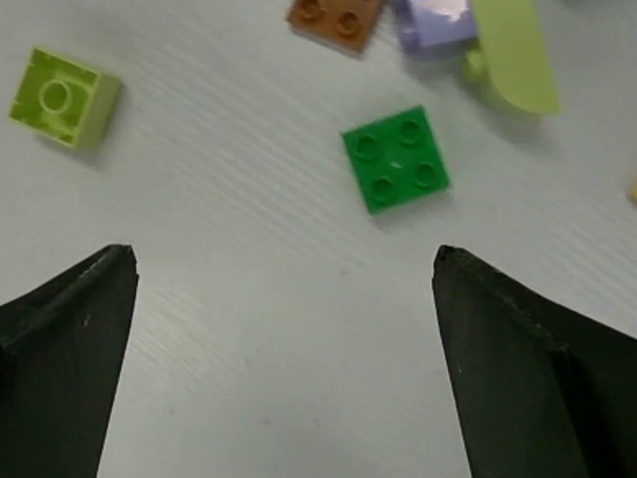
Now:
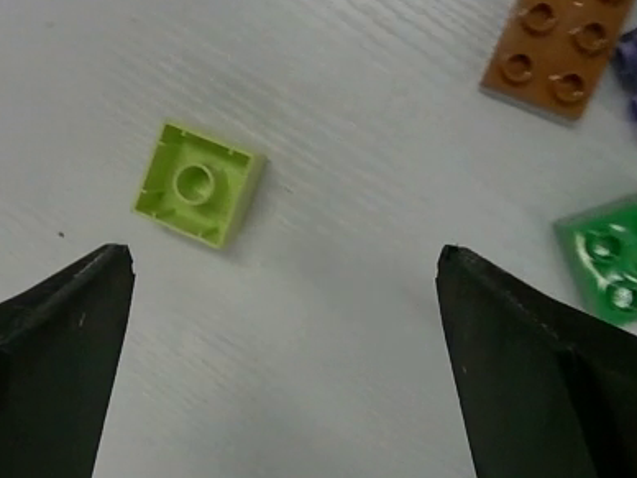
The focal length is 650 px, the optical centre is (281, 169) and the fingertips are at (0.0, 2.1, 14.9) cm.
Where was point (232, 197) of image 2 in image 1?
[84, 108]
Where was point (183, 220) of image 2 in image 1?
[46, 126]
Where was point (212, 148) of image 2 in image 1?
[71, 69]
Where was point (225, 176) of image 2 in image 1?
[79, 91]
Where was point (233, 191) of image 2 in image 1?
[85, 103]
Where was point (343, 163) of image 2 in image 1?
[182, 87]
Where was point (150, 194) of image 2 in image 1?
[22, 106]
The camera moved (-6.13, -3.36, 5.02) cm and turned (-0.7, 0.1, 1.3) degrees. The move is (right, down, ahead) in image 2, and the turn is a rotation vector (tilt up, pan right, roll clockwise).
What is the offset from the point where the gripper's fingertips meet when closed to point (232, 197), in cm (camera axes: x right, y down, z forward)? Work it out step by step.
Match in image 1: (84, 108)
Lens distortion: small
With the camera's turn undone = (84, 108) rotated by (0.7, -0.1, -1.3) degrees = (81, 104)
Shift in x = 81 - 232 = -151 px
Pixels from centre = 81 - 281 = -200 px
Depth = (focal length * move right - pixels from centre * move ahead) / shift = (650 * (-6.13) - (-200) * 5.02) / (-151) = (-3984.5 - (-1004)) / (-151) = -2980.5 / (-151) = 19.7 cm
Right of the camera = (x - centre x) * depth / focal length = (232 - 281) * 19.7 / 650 = -1.5 cm
Down from the camera = (y - centre y) * depth / focal length = (197 - 169) * 19.7 / 650 = 0.8 cm
From the fingertips = (right, down, depth) - fingertips = (-1.5, 0.8, 19.7) - (0.0, 2.1, 14.9) = (-1.5, -1.3, 4.8) cm
Would the fingertips close on that exact spot? no
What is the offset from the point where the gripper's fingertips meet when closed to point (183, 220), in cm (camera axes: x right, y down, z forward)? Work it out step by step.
Match in image 1: (46, 126)
Lens distortion: small
With the camera's turn undone = (46, 126) rotated by (0.7, -0.1, -1.3) degrees = (44, 123)
Shift in x = 44 - 183 = -139 px
Pixels from centre = 44 - 281 = -237 px
Depth = (focal length * move right - pixels from centre * move ahead) / shift = (650 * (-6.13) - (-237) * 5.02) / (-139) = (-3984.5 - (-1189.74)) / (-139) = -2794.76 / (-139) = 20.1 cm
Right of the camera = (x - centre x) * depth / focal length = (183 - 281) * 20.1 / 650 = -3.0 cm
Down from the camera = (y - centre y) * depth / focal length = (220 - 169) * 20.1 / 650 = 1.6 cm
From the fingertips = (right, down, depth) - fingertips = (-3.0, 1.6, 20.1) - (0.0, 2.1, 14.9) = (-3.0, -0.5, 5.2) cm
Would the fingertips close on that exact spot? no
